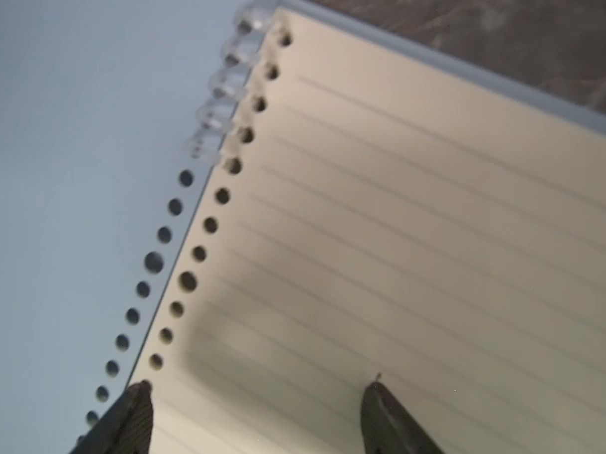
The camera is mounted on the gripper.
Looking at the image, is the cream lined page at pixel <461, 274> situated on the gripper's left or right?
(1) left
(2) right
2
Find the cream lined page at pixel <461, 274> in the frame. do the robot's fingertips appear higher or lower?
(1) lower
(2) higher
1
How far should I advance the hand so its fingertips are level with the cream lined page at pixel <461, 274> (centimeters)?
1.5 cm
